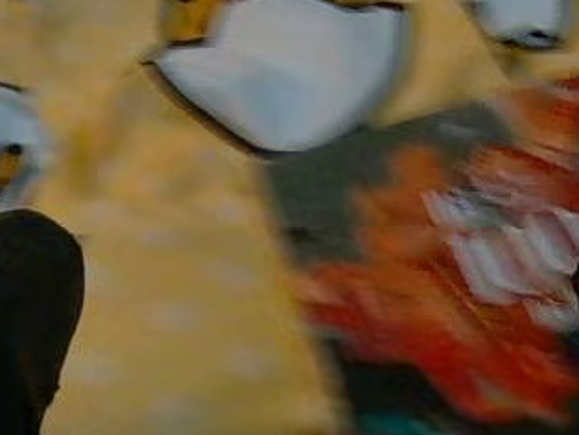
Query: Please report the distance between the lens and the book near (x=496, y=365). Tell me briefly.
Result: Somewhere near 22 cm.
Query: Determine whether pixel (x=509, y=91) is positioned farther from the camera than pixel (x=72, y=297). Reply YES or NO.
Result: YES
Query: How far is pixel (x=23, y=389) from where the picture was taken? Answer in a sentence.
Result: Pixel (x=23, y=389) sits about 8 cm away.
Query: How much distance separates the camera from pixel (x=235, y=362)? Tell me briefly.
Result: Estimated at 23 cm.
